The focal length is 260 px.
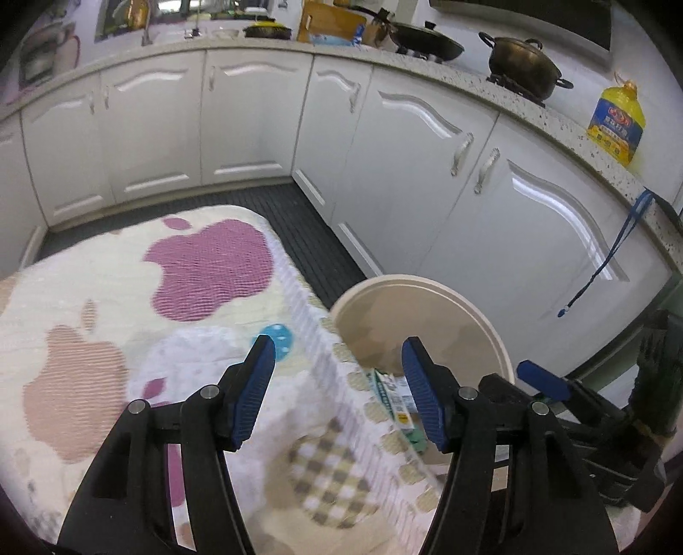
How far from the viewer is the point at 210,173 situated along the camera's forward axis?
107.0 cm

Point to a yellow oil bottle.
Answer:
[617, 118]

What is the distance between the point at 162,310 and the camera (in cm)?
17.8

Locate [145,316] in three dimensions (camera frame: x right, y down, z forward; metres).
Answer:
(-0.155, 0.030, 0.169)

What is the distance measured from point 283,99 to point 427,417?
125.0 cm

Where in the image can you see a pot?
[521, 64]

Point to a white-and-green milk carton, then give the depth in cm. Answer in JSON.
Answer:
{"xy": [391, 395], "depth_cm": 38.6}

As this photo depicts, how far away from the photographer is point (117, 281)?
180 millimetres

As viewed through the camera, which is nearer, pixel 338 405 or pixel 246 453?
pixel 246 453

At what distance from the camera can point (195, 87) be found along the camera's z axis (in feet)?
2.364

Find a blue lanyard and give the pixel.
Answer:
[611,256]

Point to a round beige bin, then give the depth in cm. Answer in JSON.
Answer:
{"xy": [441, 327], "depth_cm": 39.6}

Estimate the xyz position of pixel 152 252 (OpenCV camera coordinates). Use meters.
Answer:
(-0.184, -0.027, 0.212)

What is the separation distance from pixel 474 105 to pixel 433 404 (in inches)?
22.79

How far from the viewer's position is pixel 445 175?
53.3cm

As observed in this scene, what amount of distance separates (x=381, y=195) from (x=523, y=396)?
2.318 ft

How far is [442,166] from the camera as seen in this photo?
1.746ft

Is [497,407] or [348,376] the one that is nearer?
[497,407]

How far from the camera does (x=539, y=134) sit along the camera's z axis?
1.025 feet

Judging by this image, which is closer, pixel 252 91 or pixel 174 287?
pixel 174 287

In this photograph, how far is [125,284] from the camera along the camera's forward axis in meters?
0.181

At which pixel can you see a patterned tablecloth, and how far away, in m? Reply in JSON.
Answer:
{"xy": [128, 333], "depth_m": 0.155}

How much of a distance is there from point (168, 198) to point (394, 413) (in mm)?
1271
